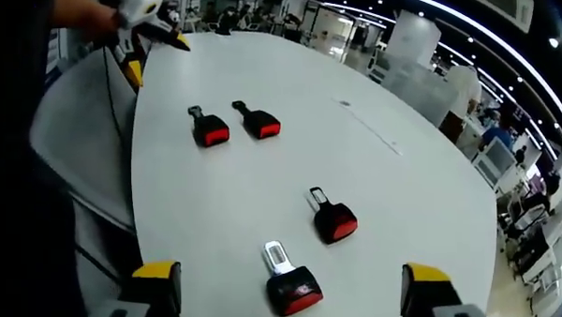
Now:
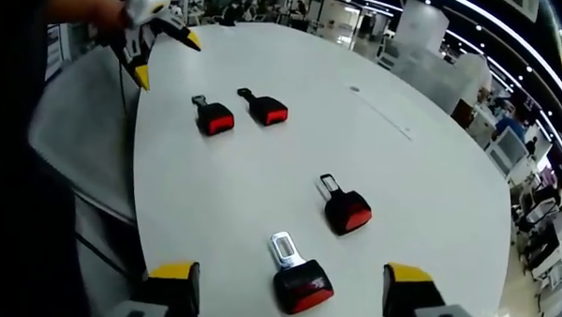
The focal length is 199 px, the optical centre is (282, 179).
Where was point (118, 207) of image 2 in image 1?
[117, 214]
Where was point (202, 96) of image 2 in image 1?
[198, 107]
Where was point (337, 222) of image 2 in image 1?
[326, 232]
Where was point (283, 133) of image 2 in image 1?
[275, 147]
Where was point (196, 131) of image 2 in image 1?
[192, 142]
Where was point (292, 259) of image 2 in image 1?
[284, 266]
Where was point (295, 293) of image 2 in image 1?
[287, 297]
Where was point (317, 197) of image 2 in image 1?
[306, 208]
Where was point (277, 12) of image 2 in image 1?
[272, 22]
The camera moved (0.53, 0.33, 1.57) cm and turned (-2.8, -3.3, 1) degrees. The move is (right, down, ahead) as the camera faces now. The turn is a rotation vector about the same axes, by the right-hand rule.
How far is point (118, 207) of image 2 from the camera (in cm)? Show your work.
Match in image 1: (117, 214)
Lens distortion: too large to triangulate
Depth by eye ~ 20.0 cm
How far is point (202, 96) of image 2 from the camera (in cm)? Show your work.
Match in image 1: (198, 107)
Lens distortion: too large to triangulate
Depth by eye ~ 38.9 cm
